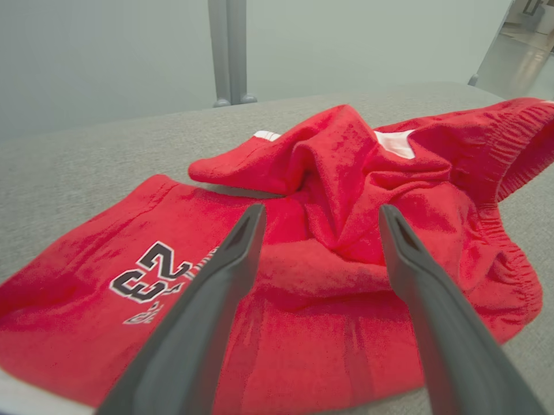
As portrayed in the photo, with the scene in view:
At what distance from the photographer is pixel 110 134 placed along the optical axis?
0.291 meters

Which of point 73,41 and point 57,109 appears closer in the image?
point 73,41

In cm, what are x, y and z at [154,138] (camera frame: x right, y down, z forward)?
(-11.7, -6.7, 28.4)

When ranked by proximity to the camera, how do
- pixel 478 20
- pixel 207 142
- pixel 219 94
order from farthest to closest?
pixel 478 20 > pixel 219 94 > pixel 207 142

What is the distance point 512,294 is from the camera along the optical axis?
14.3 cm

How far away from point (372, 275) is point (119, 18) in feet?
1.876

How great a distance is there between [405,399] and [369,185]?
115 millimetres

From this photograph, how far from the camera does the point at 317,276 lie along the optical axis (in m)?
0.134

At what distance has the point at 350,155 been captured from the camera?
0.564 feet

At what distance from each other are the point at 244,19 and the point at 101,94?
0.305 metres

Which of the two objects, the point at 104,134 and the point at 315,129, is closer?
the point at 315,129

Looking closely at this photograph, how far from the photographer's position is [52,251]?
155 mm

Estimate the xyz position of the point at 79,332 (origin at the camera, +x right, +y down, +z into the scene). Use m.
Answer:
(-0.089, 0.057, 0.138)

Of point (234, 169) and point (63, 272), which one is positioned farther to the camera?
point (234, 169)

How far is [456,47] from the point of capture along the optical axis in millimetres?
858

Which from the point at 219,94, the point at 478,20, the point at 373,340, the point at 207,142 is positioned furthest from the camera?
the point at 478,20

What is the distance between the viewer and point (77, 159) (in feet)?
0.824

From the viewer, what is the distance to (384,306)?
0.145 m

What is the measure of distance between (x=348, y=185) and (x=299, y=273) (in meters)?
0.064

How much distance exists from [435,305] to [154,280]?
143 millimetres

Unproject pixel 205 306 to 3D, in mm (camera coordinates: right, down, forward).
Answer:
(-17, 24, 70)

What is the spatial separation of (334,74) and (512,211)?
615 millimetres

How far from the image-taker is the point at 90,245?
0.549 ft
